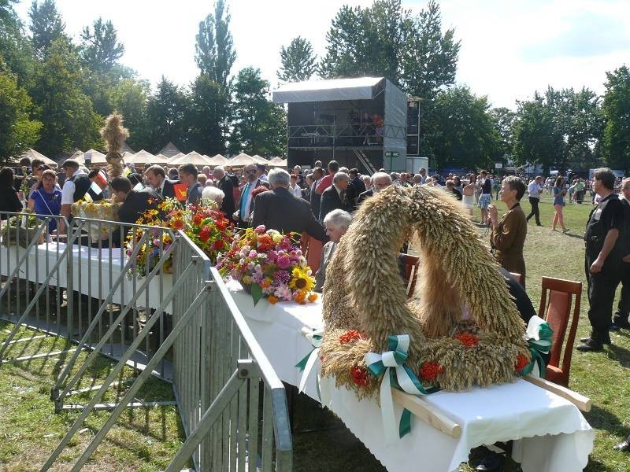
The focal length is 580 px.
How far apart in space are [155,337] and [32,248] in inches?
86.1

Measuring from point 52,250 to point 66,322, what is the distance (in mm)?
1045

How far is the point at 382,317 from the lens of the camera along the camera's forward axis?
3.01 metres

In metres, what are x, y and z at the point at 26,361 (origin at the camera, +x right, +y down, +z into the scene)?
(-2.99, 1.30, 6.05)

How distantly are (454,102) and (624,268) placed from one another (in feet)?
192

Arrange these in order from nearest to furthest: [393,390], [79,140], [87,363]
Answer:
1. [393,390]
2. [87,363]
3. [79,140]

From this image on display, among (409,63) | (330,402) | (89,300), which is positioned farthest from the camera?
(409,63)

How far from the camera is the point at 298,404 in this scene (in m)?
5.02

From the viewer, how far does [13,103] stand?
33938 millimetres

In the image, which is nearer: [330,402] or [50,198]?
[330,402]

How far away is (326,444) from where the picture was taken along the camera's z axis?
4.35 metres

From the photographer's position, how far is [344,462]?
13.3 ft

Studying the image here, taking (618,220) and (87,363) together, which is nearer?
(87,363)

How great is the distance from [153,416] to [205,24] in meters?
66.3

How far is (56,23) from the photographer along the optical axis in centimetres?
7675

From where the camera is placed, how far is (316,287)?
5449 mm

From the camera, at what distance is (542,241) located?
53.0 ft

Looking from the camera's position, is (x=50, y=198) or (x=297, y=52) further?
(x=297, y=52)

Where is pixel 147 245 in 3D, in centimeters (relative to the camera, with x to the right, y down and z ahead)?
(-164, 9, 573)

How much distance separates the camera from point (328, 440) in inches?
174

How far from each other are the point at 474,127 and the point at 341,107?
3627 cm

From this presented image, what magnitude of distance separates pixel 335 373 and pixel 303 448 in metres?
1.52

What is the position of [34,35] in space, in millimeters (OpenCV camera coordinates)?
(-36528, -26179, 75875)
